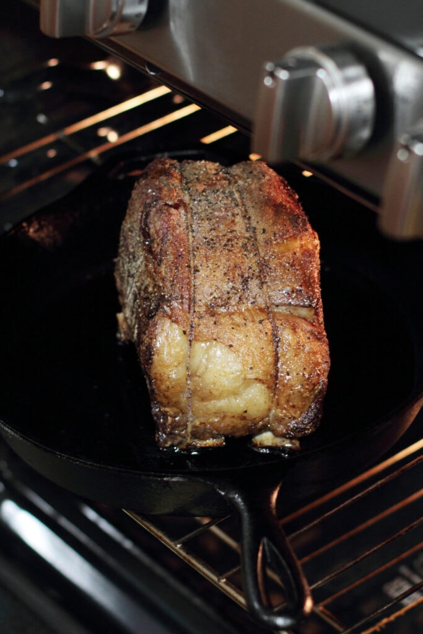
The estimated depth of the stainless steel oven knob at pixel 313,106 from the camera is 19.0 inches.
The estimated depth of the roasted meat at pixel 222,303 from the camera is 27.9 inches.
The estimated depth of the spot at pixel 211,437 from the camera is 28.3 inches.
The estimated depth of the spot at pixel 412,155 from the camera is 18.1 inches.
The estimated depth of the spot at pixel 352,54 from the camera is 18.9 inches.
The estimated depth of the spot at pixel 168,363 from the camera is 27.4 inches.
